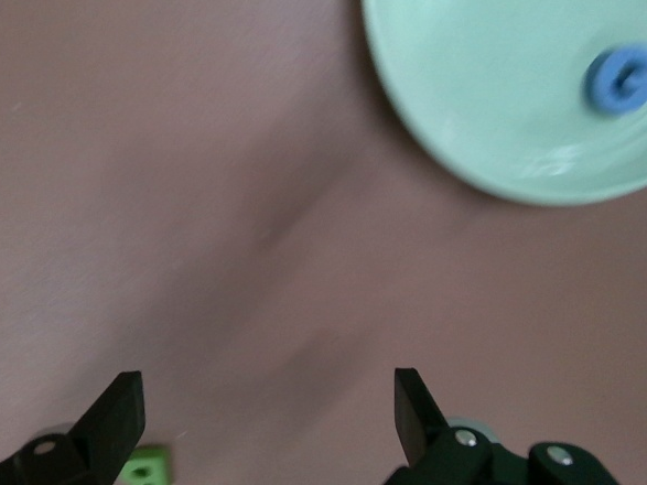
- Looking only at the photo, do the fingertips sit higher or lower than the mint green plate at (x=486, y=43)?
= lower
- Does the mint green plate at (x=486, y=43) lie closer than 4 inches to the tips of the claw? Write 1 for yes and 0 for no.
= 0
